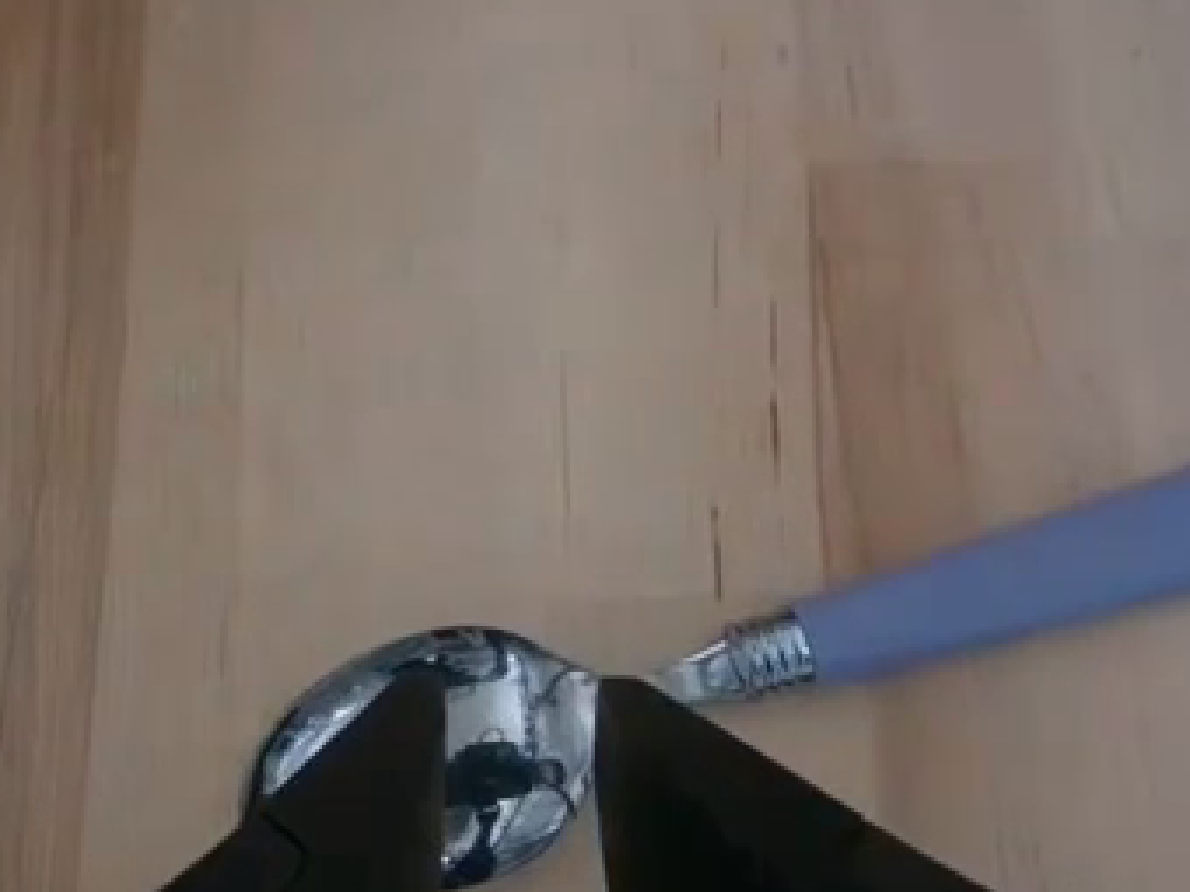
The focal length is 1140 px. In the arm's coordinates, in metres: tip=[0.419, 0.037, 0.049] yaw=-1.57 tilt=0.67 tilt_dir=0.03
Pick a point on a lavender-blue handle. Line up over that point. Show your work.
Lavender-blue handle: pixel (1023, 561)
Spot straight below the gripper: (520, 790)
Offset right in the image ≈ 0.075 m
Offset up in the image ≈ 0.033 m
Image right, in the arm's axes = (cos(yaw), sin(yaw)) = (cos(-1.57), sin(-1.57)) = (0.001, -1.000)
Image up, in the arm's axes = (-sin(yaw), cos(yaw)) = (1.000, 0.001)
Move = offset right * image right + offset up * image up = 0.075 * (0.001, -1.000) + 0.033 * (1.000, 0.001) = (0.033, -0.075) m
Goal = tip + move = (0.419, 0.037) + (0.033, -0.075) = (0.452, -0.038) m
Length of the move = sqrt(0.033^2 + (-0.075)^2) = 0.082 m
Lined up before the move (within 0.02 m)? 0.082 >= 0.02, so no
